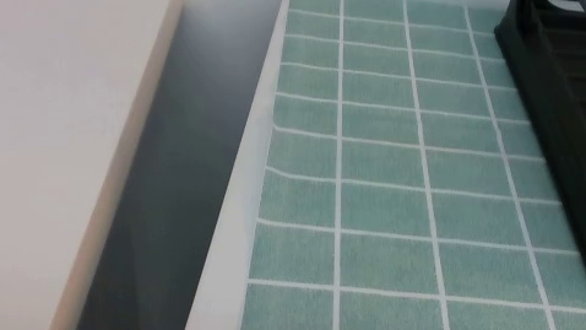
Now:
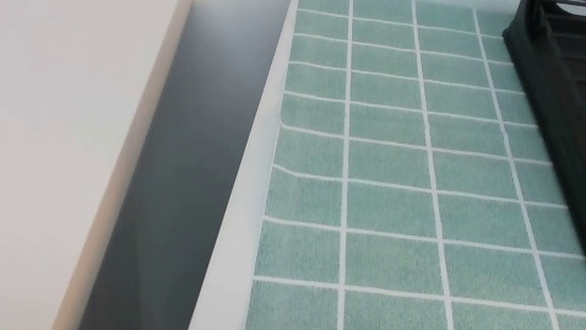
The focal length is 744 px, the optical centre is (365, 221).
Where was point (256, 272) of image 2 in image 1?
[251, 275]
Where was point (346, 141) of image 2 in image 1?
[339, 142]
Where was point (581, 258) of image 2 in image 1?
[576, 254]
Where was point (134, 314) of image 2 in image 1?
[132, 319]
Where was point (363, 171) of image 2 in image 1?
[356, 171]
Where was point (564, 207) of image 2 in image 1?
[558, 204]
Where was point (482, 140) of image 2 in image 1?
[475, 138]
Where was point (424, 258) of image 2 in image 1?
[419, 257]
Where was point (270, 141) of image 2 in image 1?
[263, 143]
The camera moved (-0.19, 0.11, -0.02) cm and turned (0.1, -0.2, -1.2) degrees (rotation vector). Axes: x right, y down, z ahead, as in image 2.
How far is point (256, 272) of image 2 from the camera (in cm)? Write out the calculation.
Match in image 1: (251, 275)
Lens distortion: small
Corrected for the turn = (251, 275) rotated by (-0.1, 0.2, 1.2) degrees = (253, 274)
Shift in x = 253 - 256 = -3 px, too small to triangulate
Depth by eye: about 33.9 cm
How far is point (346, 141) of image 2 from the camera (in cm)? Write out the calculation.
Match in image 1: (339, 142)
Lens distortion: small
Corrected for the turn = (339, 142) rotated by (-0.1, 0.2, 1.2) degrees = (343, 143)
Shift in x = 343 - 346 = -3 px, too small to triangulate
Depth by eye: about 43.6 cm
